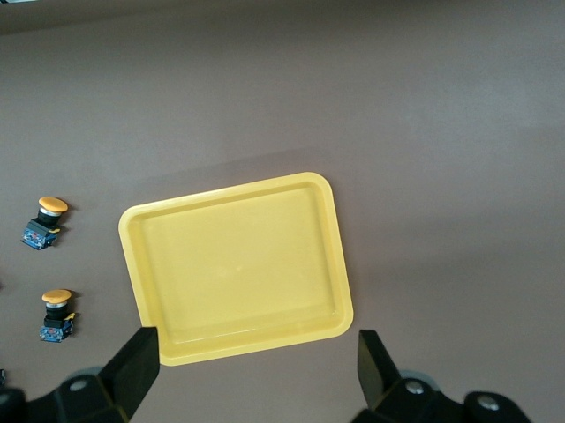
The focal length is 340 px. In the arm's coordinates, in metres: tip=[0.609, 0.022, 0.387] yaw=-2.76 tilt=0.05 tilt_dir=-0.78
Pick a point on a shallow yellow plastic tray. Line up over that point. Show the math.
Shallow yellow plastic tray: pixel (236, 268)
Where the gripper would land: (280, 233)
Gap right in the picture ≈ -0.074 m
Gap up in the picture ≈ -0.056 m
Picture right, in the arm's axes = (cos(yaw), sin(yaw)) = (cos(-2.76), sin(-2.76)) = (-0.928, -0.372)
Picture up, in the arm's axes = (-sin(yaw), cos(yaw)) = (0.372, -0.928)
Move = gap right × picture right + gap up × picture up = -0.074 × (-0.928, -0.372) + (-0.056) × (0.372, -0.928) = (0.048, 0.079) m
Target = tip + move = (0.609, 0.022) + (0.048, 0.079) = (0.657, 0.101) m
Length of the move = √(0.048² + 0.079²) = 0.092 m
Already lined up (within 0.02 m)? 0.092 ≥ 0.02, so no
